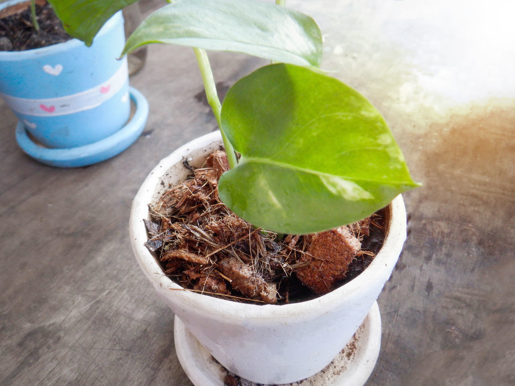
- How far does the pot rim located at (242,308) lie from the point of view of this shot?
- 22.0 centimetres
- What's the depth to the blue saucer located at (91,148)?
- 49.5 centimetres
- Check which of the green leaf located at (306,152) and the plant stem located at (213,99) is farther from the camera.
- the plant stem
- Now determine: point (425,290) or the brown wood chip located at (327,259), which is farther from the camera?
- point (425,290)
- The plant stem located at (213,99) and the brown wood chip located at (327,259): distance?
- 9.2 centimetres
